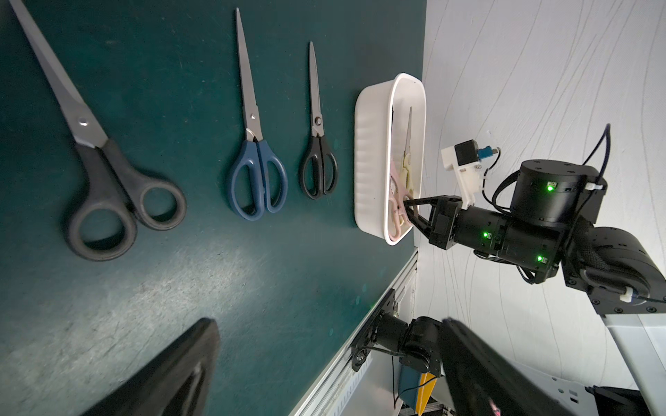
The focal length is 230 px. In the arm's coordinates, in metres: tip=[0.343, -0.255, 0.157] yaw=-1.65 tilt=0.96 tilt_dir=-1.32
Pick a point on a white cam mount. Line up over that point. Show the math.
White cam mount: pixel (463, 172)
Where the gripper would land: (176, 247)
Offset right in the image ~ 0.324 m
Offset up in the image ~ 0.037 m
Image right, in the arm's axes = (cos(yaw), sin(yaw)) = (cos(-1.65), sin(-1.65)) = (-0.079, -0.997)
Image up, in the arm's axes = (-sin(yaw), cos(yaw)) = (0.997, -0.079)
Move = offset right * image right + offset up * image up = 0.324 * (-0.079, -0.997) + 0.037 * (0.997, -0.079) = (0.011, -0.326) m
Goal = tip + move = (0.343, -0.255) + (0.011, -0.326) = (0.354, -0.581) m
Length of the move = sqrt(0.011**2 + (-0.326)**2) = 0.326 m
Lined up already (within 0.02 m)? 0.326 >= 0.02, so no
